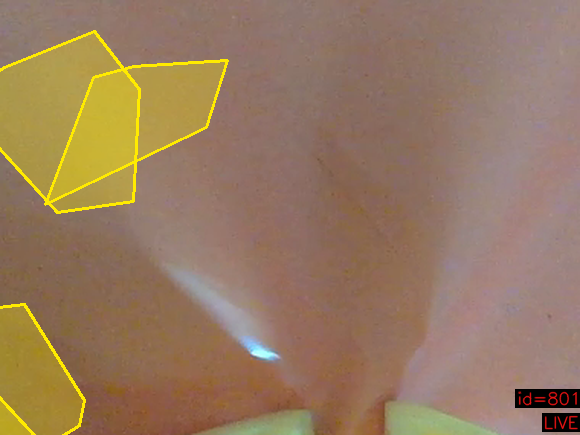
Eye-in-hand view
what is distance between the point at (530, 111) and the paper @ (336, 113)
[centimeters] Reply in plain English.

Measured point to point, the point at (530, 111) and the paper @ (336, 113) are 3.3 centimeters apart.

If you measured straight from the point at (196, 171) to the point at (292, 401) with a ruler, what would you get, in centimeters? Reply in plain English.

Going straight from the point at (196, 171) to the point at (292, 401) covers 3.7 centimeters.

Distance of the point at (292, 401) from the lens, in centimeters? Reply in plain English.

In camera coordinates, the point at (292, 401) has a depth of 8.4 centimeters.

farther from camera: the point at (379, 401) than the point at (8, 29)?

Yes

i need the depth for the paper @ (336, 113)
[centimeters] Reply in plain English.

Seen from the camera, the paper @ (336, 113) lies at a depth of 7.2 centimeters.

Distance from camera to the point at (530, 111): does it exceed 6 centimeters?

Yes

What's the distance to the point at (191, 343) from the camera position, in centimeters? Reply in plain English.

The point at (191, 343) appears at a camera distance of 7.4 centimeters.

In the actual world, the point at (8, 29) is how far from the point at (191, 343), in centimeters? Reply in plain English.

From the point at (8, 29) to the point at (191, 343) it is 3.9 centimeters.

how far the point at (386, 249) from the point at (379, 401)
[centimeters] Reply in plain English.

The distance separating the point at (386, 249) and the point at (379, 401) is roughly 2.5 centimeters.

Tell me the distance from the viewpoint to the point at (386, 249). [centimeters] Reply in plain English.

The distance from the camera to the point at (386, 249) comes out to 8.2 centimeters.

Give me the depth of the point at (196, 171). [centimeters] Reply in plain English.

Relative to the camera, the point at (196, 171) sits at a depth of 6.7 centimeters.

